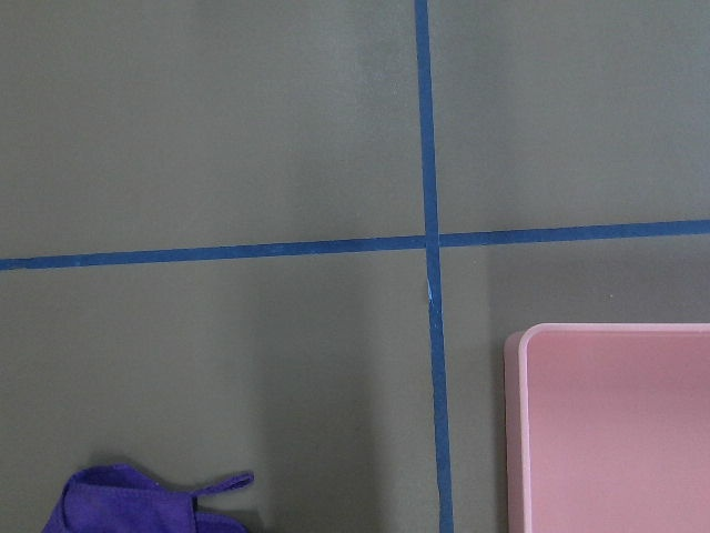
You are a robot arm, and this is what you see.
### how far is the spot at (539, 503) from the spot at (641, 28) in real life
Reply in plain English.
Between the spot at (641, 28) and the spot at (539, 503), the distance is 360 millimeters.

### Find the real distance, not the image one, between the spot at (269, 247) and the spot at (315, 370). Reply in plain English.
The distance of the spot at (269, 247) from the spot at (315, 370) is about 103 millimeters.

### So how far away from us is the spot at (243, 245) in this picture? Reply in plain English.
The spot at (243, 245) is at a depth of 410 millimeters.

